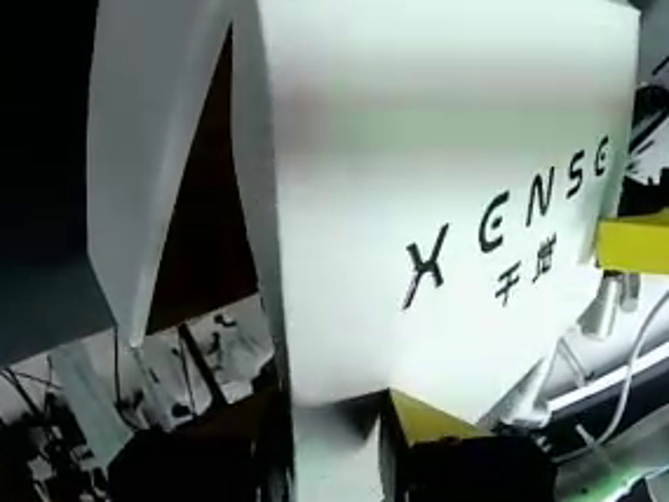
foreground pick, the spot at pixel (x=285, y=146) vs the spot at pixel (x=543, y=90): The spot at pixel (x=285, y=146)
the spot at pixel (x=411, y=216) camera distance: 9.7 centimeters
the spot at pixel (x=463, y=66) camera depth: 9.0 centimeters
the spot at pixel (x=111, y=320) to the spot at pixel (x=336, y=275) depth separation: 15.6 centimeters
estimated 3D distance, the spot at pixel (x=543, y=90) to the spot at pixel (x=336, y=275): 7.8 centimeters
the spot at pixel (x=379, y=287) depth from viewpoint: 9.9 centimeters
